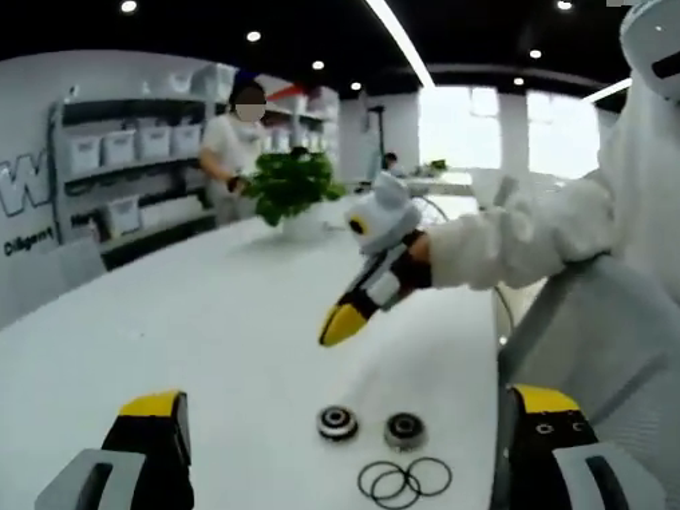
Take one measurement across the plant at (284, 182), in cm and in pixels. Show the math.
Physical size ≈ 27.8 cm
Endpoints: (252, 197), (329, 164)
Size in pixels = √((329 − 252)² + (197 − 164)²) = 84 px
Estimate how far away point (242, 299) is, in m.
0.572
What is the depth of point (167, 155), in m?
1.845
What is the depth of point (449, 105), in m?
4.437
